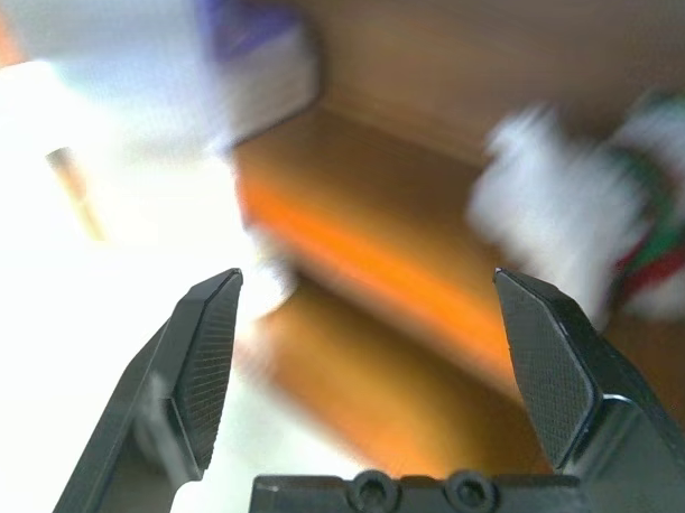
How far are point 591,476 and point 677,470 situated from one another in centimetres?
1.6

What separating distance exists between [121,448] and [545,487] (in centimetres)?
6.2

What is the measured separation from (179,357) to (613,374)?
7.2cm

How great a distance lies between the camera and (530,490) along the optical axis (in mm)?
64

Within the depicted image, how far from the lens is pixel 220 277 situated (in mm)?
101

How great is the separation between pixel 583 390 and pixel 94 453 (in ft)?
0.251

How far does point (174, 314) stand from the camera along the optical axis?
0.085 metres

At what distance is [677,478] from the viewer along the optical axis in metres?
0.063

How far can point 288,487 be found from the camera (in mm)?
64

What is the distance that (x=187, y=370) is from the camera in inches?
2.95

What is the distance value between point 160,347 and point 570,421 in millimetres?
73

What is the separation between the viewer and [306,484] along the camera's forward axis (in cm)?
6.5

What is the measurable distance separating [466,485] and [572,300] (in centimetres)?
4.5

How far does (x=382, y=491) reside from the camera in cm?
6.5

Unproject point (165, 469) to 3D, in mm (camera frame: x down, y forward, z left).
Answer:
(37, 75, 30)

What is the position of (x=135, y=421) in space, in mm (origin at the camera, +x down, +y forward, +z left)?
(26, 67, 32)

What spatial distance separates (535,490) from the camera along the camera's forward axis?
2.50 inches

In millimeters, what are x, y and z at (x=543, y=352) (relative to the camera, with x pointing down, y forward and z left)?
(19, 88, -40)
